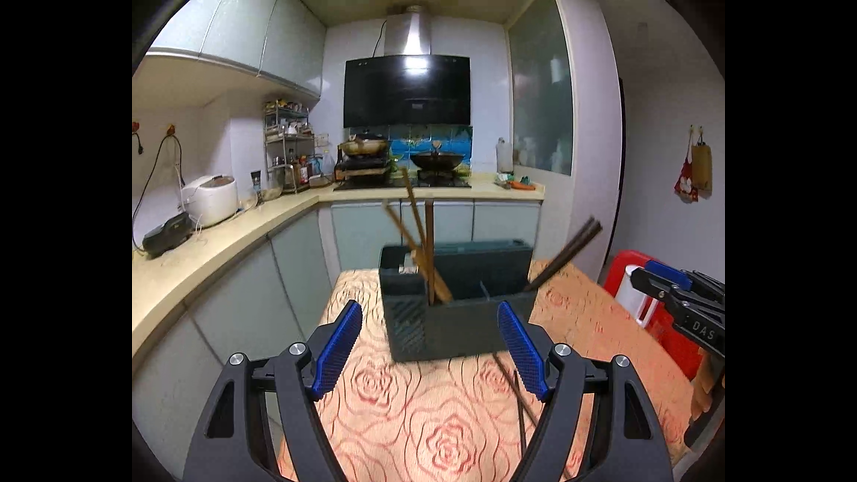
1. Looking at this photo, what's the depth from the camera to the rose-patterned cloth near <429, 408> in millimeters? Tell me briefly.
It's 240 millimeters away.
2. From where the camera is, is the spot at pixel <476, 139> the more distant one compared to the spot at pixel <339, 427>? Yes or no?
Yes
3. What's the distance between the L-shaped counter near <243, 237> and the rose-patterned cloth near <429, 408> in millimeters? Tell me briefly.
Roughly 661 millimeters.
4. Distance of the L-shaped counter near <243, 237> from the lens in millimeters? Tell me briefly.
Depth: 519 millimeters.
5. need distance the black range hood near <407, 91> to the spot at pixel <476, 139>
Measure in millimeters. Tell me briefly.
It's about 595 millimeters.
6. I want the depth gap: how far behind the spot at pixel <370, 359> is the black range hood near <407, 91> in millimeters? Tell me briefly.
The black range hood near <407, 91> is 920 millimeters farther back.
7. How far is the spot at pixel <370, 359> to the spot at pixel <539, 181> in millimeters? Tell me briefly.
1211 millimeters
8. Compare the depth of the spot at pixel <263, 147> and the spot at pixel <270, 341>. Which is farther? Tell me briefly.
I think the spot at pixel <263, 147>.
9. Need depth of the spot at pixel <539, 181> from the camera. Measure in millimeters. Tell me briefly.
Roughly 1137 millimeters from the viewpoint.
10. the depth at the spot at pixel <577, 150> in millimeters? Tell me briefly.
I'd say 749 millimeters.
